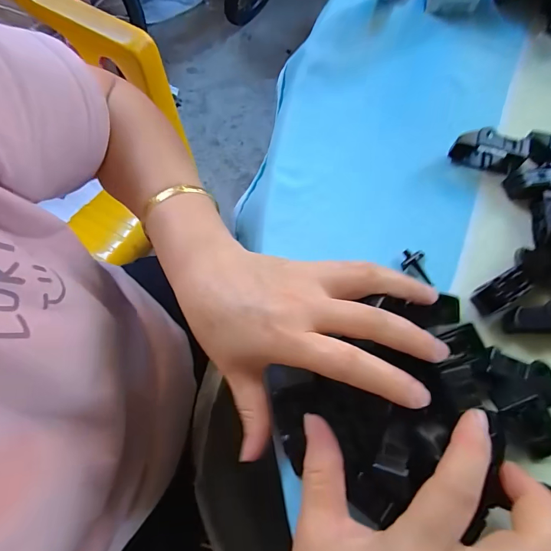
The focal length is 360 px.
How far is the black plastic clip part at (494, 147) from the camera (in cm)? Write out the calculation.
Edge pixels: (454, 141), (526, 159)
True span ≈ 5.5 cm
Span in pixels = √((526 - 454)² + (159 - 141)²) = 74 px
Depth = focal length × true span / span in pixels = 360 × 5.5 / 74 = 26.8 cm
